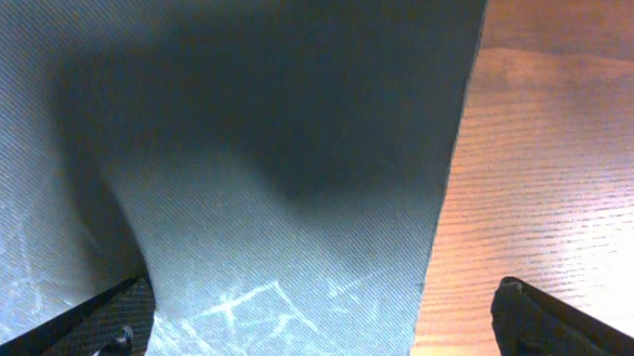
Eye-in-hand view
Prompt: Say the depth of point <567, 146>.
A) 31.4 inches B) 15.7 inches C) 4.0 inches D) 7.9 inches
Response: D)

Prompt: What distance separates point <541, 139> from the camera?
A) 15.7 inches B) 7.7 inches C) 1.9 inches D) 3.8 inches
Response: B)

Prompt: Is the gap between the camera and point <439, 272> smaller than 5 inches?
A) Yes B) No
Response: B)

Prompt: What's nearer the camera in this picture, point <602, 58> or point <578, 342>?
A) point <578, 342> B) point <602, 58>
Response: A)

Prompt: In this image, is point <472, 175> over 20 inches away from the camera?
A) Yes B) No
Response: B)

